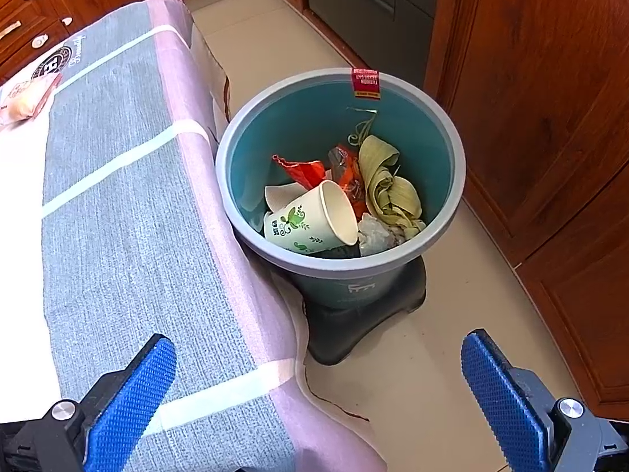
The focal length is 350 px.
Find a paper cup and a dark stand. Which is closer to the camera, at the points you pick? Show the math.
Paper cup: pixel (313, 221), depth ≈ 33.5 cm
Dark stand: pixel (364, 321), depth ≈ 56.2 cm
Depths: 33.5 < 56.2
Closer to the camera: paper cup
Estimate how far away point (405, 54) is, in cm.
62.5
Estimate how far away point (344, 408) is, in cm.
61.2
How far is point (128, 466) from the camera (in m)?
0.167
